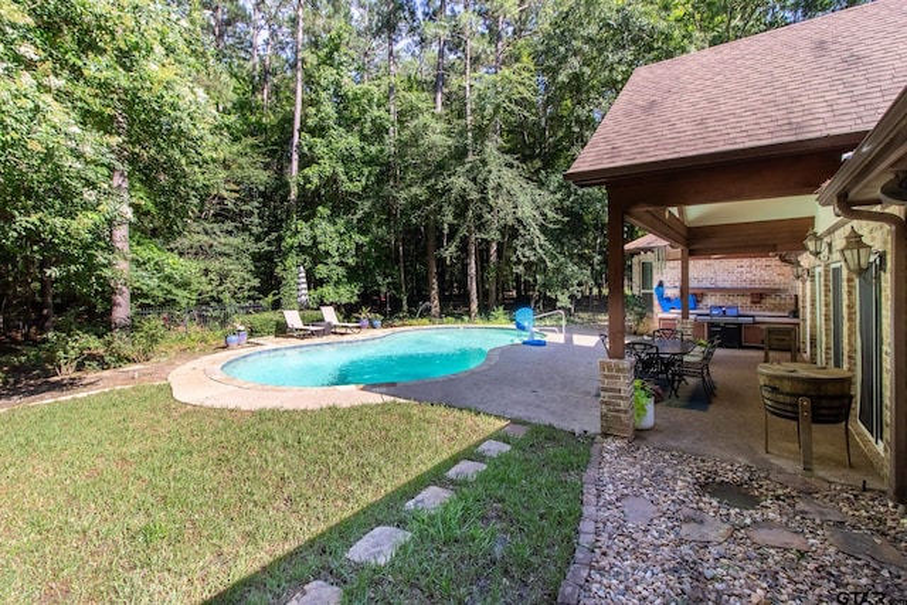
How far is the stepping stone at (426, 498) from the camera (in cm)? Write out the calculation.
Endpoints: (405, 508), (453, 492)
True size ≈ 38.2 cm
Size in pixels = √((453 - 405)² + (508 - 492)²) = 51 px
Focal length ≈ 420 px
Distance from the camera = focal length × true size / size in pixels = 420 × 38.2 / 51 = 314.6 cm
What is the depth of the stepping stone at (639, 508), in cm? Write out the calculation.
Endpoints: (622, 509), (656, 509)
True size ≈ 25.4 cm
Size in pixels = 656 - 622 = 34 px
Distance from the camera = focal length × true size / size in pixels = 420 × 25.4 / 34 = 313.8 cm
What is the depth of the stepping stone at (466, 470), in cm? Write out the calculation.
Endpoints: (449, 470), (484, 470)
True size ≈ 30.6 cm
Size in pixels = 484 - 449 = 35 px
Distance from the camera = focal length × true size / size in pixels = 420 × 30.6 / 35 = 367.2 cm
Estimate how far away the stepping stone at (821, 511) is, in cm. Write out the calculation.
Endpoints: (796, 502), (847, 521)
True size ≈ 39.3 cm
Size in pixels = √((847 - 796)² + (521 - 502)²) = 54 px
Distance from the camera = focal length × true size / size in pixels = 420 × 39.3 / 54 = 305.7 cm
